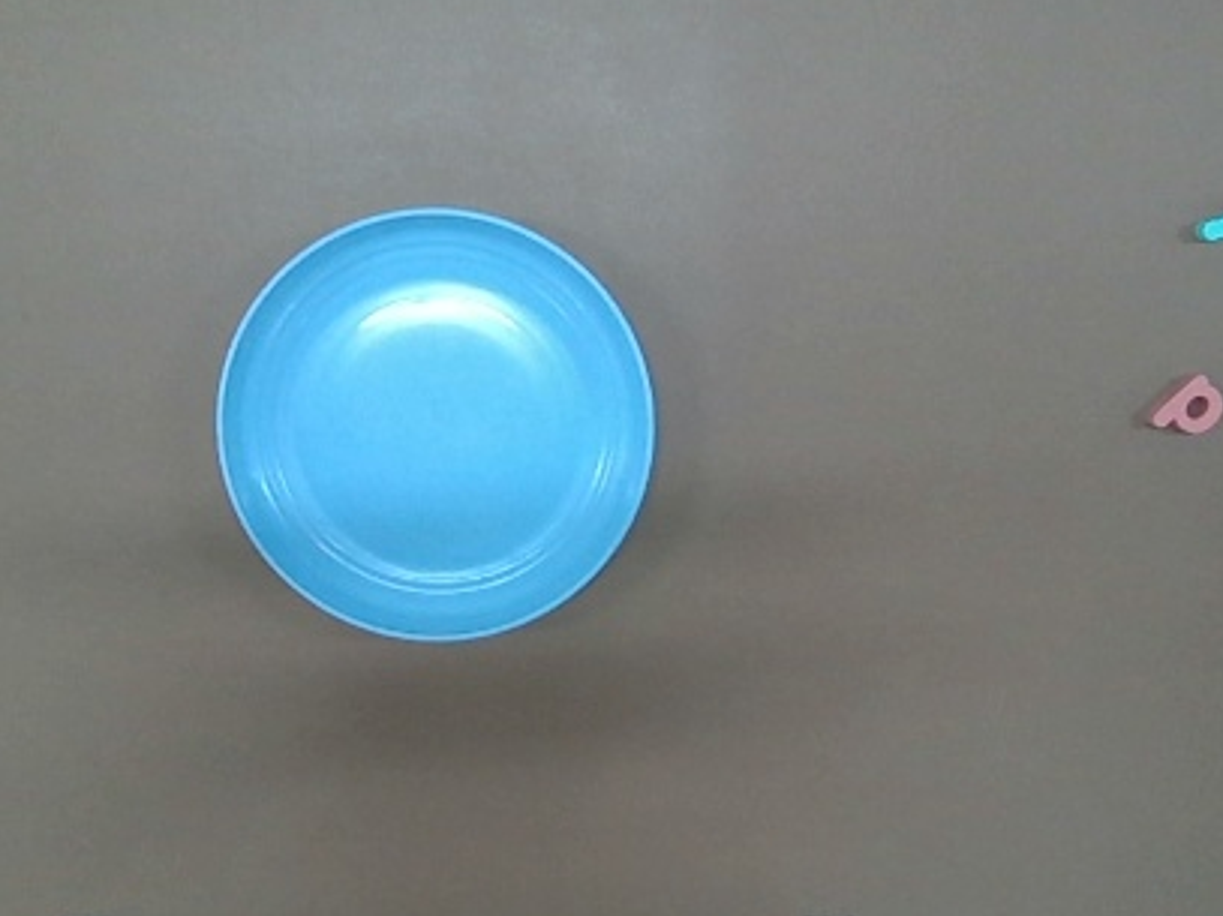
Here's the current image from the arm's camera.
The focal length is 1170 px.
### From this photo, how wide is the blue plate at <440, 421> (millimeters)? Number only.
197

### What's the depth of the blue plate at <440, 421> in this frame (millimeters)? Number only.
544

